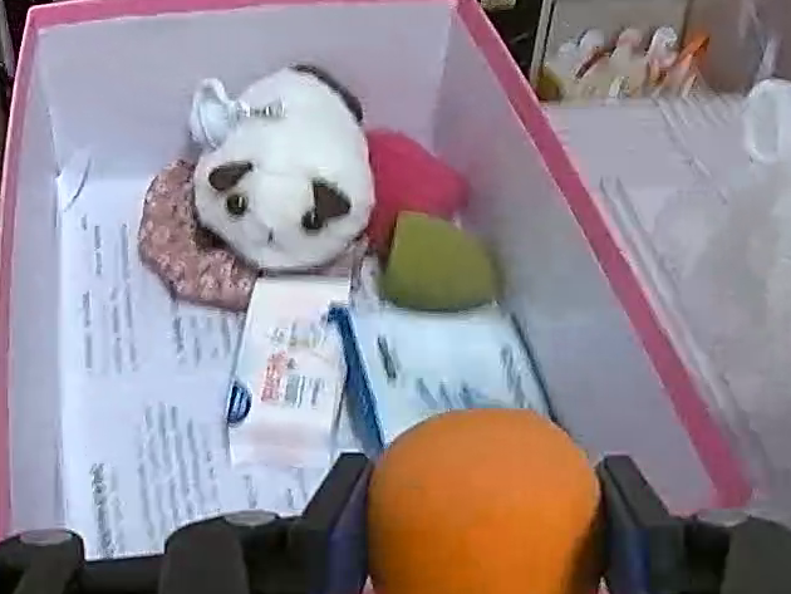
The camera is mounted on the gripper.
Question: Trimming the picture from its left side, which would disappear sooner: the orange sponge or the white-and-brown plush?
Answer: the white-and-brown plush

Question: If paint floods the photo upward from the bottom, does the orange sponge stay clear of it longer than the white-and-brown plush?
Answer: no

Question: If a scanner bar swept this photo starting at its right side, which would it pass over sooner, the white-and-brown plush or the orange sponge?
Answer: the orange sponge

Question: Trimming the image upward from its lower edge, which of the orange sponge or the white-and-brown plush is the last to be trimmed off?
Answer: the white-and-brown plush

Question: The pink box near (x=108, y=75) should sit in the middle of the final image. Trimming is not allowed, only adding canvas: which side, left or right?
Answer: left

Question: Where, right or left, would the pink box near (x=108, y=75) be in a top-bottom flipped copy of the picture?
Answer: left

